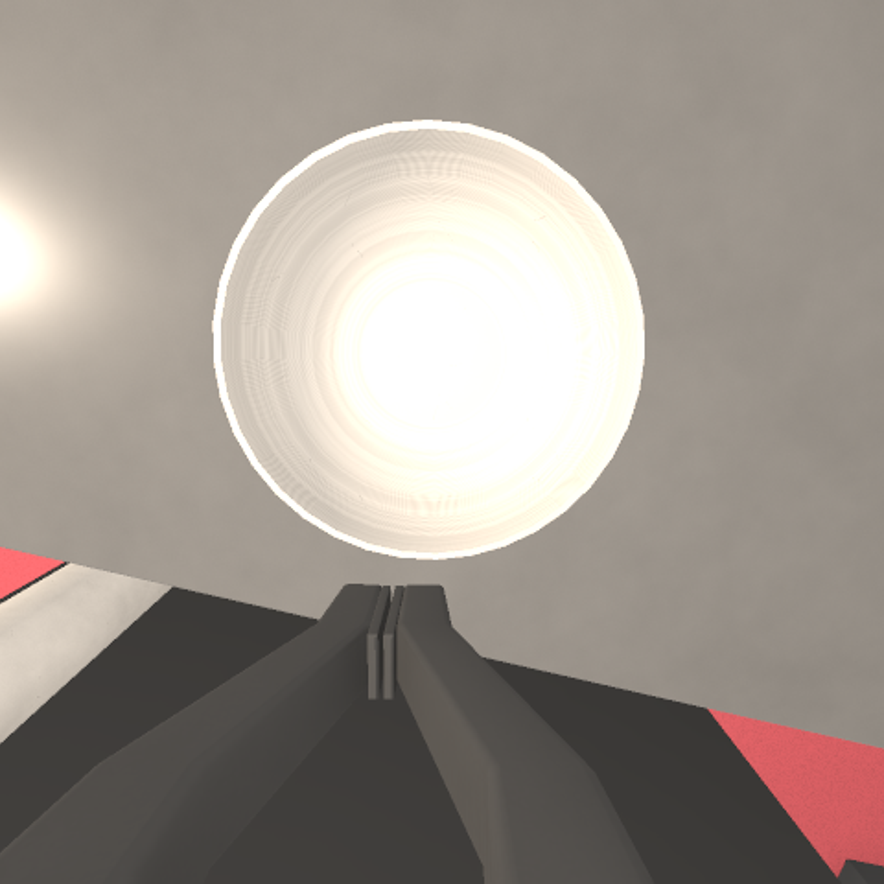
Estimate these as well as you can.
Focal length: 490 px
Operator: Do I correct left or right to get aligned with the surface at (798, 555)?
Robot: Right, judging by the image.
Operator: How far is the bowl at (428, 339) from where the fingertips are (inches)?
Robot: 6.3 in away.
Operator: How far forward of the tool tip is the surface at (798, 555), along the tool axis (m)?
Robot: About 0.157 m along the axis.
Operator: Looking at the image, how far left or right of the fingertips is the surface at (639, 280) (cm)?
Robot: It's 11.1 cm right.
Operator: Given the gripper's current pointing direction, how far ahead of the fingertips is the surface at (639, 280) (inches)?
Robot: Something like 5.9 in.
